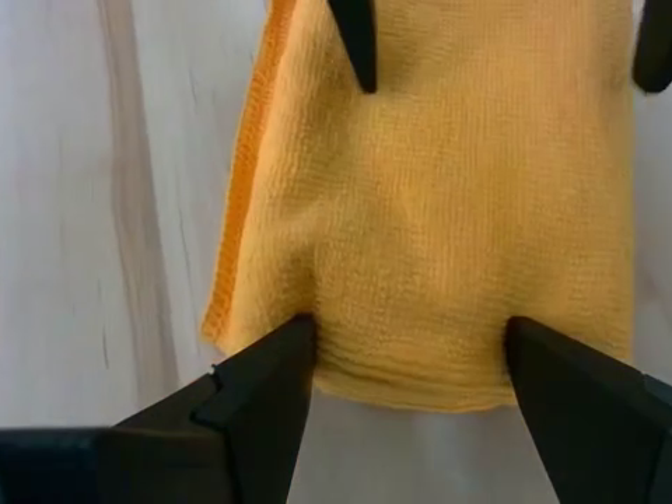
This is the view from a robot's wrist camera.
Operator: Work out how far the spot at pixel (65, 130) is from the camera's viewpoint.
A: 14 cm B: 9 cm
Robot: A
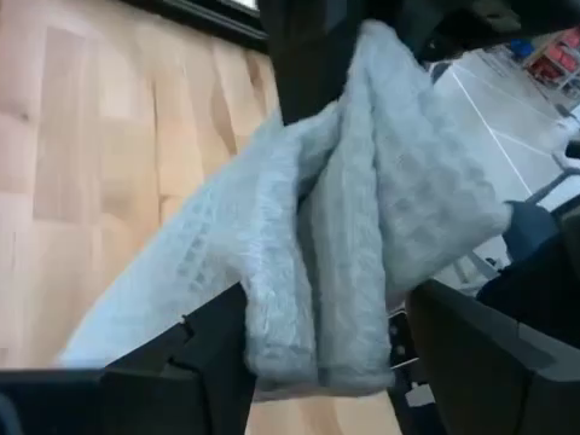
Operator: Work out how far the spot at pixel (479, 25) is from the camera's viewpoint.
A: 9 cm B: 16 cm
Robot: B
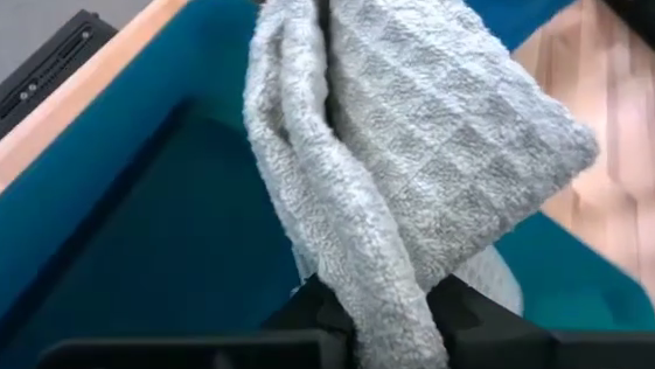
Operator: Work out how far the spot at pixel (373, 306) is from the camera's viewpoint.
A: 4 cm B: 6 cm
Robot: B
